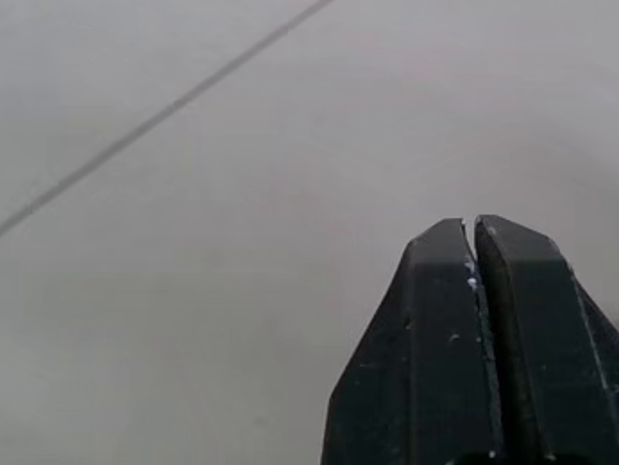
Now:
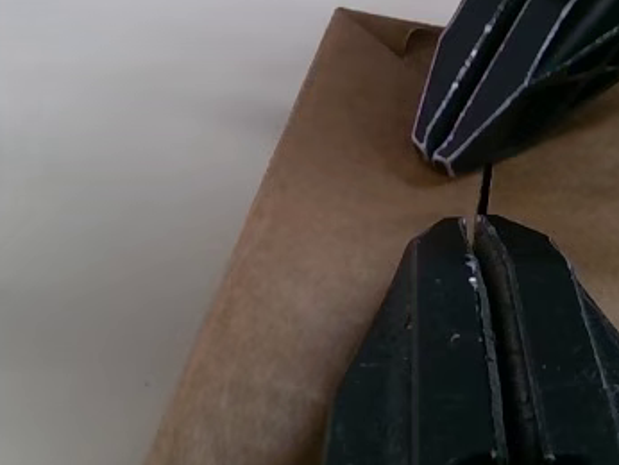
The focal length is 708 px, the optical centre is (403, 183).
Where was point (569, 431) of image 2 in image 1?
on the gripper
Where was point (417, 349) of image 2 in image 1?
on the gripper
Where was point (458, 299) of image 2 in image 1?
on the gripper
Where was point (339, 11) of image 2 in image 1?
out of view
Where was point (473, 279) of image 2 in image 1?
on the gripper
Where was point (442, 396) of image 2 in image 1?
on the gripper
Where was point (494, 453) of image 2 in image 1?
on the gripper
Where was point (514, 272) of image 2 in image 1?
on the gripper
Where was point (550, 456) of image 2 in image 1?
on the gripper
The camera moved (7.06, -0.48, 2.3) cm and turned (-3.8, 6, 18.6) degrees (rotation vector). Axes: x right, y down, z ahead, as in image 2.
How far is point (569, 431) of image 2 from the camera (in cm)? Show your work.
Same point in image 1: it moves with the camera, so can't triangulate
Depth ≈ 5.8 cm
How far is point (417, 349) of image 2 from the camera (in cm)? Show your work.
Same point in image 1: it moves with the camera, so can't triangulate
Depth ≈ 6.9 cm
